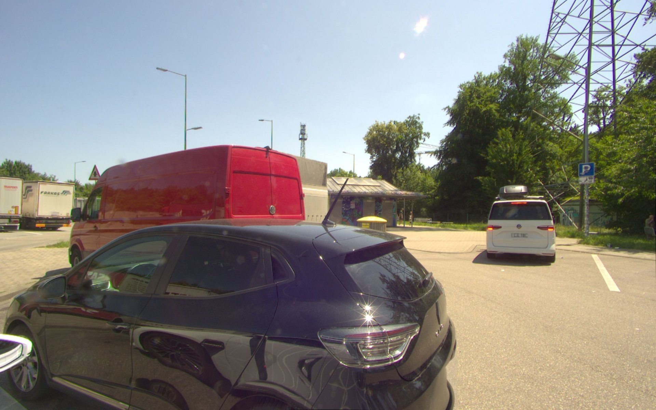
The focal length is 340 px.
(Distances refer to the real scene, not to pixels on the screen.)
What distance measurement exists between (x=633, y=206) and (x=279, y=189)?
30659 millimetres

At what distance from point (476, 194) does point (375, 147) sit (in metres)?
20.5

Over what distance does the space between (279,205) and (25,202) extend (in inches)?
1175

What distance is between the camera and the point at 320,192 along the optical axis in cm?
931

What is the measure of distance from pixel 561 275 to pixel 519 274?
0.99 meters

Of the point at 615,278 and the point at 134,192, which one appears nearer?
the point at 134,192

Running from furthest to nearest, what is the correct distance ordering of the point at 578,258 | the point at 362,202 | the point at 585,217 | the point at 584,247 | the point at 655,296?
the point at 585,217 > the point at 362,202 > the point at 584,247 > the point at 578,258 > the point at 655,296

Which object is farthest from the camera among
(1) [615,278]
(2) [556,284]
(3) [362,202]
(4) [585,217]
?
(4) [585,217]

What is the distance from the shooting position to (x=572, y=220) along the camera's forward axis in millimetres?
31635

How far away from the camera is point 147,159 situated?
21.0 ft

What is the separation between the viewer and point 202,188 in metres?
5.21

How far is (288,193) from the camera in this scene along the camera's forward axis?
5.89 meters

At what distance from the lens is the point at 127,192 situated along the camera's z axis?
6690 mm

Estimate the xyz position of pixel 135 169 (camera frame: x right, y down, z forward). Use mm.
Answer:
(-3794, -788, 6591)

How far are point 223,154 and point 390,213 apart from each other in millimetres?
26436

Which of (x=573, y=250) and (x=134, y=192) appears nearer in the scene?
(x=134, y=192)

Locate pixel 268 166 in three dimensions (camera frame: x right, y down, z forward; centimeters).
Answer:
(-98, -70, 553)

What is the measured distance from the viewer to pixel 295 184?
609cm

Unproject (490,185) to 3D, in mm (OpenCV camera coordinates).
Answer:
(15924, -2479, 33046)

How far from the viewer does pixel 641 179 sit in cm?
1353

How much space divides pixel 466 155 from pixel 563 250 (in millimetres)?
38484

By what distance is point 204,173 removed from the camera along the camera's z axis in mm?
5178

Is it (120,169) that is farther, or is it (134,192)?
(120,169)
